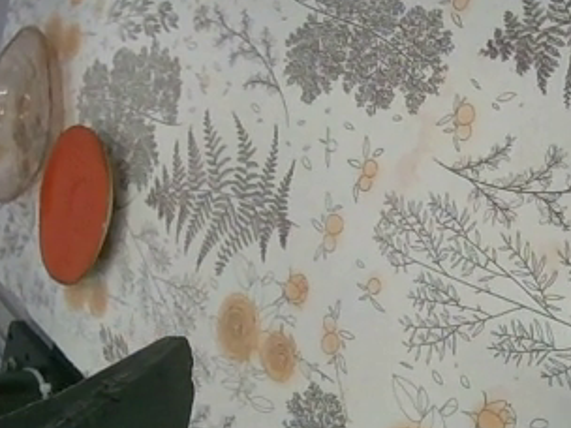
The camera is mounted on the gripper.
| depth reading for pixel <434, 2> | 0.344 metres |
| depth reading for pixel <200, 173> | 0.483 metres |
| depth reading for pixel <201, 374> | 0.463 metres |
